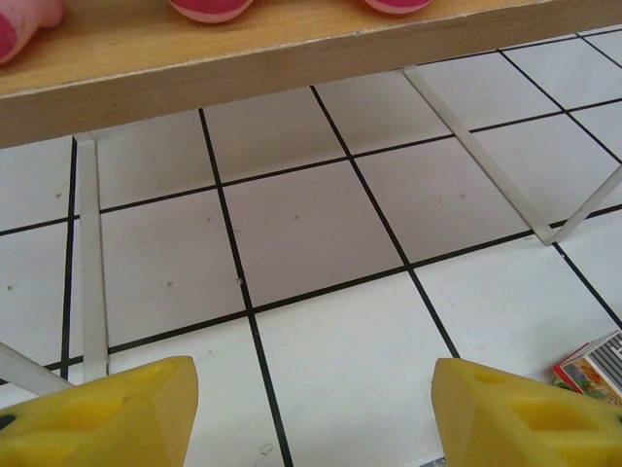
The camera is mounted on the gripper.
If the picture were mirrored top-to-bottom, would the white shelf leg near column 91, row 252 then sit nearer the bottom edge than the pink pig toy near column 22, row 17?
no
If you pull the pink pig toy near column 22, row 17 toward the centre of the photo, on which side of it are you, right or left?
right
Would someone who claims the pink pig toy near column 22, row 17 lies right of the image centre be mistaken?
yes
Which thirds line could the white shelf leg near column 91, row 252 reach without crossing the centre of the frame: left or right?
left
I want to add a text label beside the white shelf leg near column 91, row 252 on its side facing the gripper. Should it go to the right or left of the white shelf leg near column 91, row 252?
right
